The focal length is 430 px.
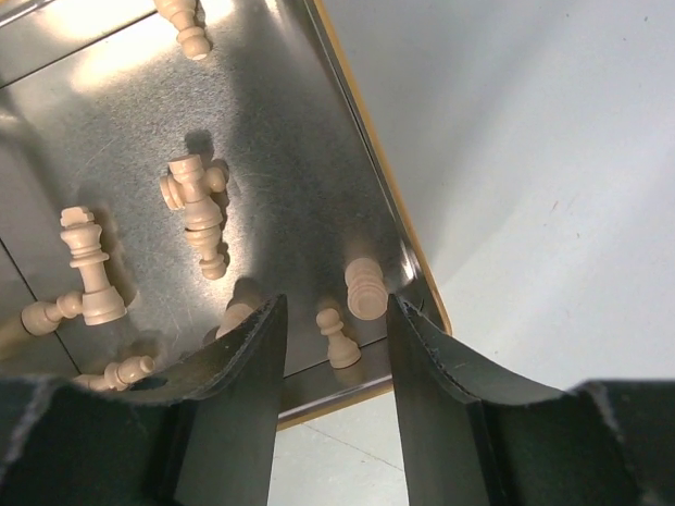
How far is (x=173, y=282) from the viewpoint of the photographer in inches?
8.23

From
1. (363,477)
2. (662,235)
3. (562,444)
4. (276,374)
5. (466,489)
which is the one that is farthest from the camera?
(363,477)

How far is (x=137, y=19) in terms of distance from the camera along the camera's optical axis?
18.4 centimetres

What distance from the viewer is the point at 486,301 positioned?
0.211m

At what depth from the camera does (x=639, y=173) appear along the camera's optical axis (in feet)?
0.658

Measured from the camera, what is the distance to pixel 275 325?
119 millimetres

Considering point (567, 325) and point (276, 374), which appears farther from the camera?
point (567, 325)

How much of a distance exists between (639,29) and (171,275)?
0.806ft

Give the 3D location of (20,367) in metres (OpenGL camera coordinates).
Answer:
(-0.140, -0.050, -0.186)

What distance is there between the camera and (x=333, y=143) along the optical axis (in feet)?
0.640

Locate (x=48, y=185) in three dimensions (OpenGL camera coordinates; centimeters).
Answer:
(-13.7, 3.2, -20.0)

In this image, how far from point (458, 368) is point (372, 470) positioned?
7.14 inches

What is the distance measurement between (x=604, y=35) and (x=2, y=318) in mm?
306

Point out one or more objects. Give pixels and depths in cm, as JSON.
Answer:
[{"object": "pale pawn", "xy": [337, 338], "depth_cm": 20.1}]

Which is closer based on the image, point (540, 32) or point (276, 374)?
point (276, 374)

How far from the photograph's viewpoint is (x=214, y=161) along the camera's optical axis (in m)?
0.197

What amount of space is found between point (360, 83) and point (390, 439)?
0.182m

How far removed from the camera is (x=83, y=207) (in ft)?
0.631
